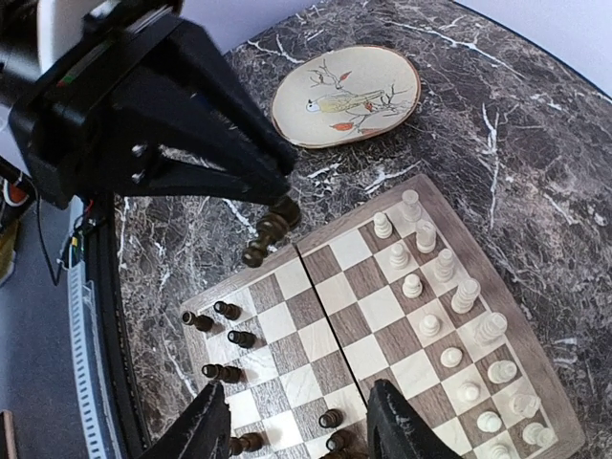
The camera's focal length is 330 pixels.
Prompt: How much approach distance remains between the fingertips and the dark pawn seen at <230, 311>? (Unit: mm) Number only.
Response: 170

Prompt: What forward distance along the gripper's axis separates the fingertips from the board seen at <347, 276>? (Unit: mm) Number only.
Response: 174

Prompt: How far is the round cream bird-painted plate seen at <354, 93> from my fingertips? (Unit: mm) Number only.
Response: 393

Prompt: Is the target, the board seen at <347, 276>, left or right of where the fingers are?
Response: right

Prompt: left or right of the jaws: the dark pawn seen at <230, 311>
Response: left

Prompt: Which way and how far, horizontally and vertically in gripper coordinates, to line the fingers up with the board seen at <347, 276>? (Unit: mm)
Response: right 43, down 70

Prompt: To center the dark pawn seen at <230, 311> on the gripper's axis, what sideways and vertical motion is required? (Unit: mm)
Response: left 62, down 107

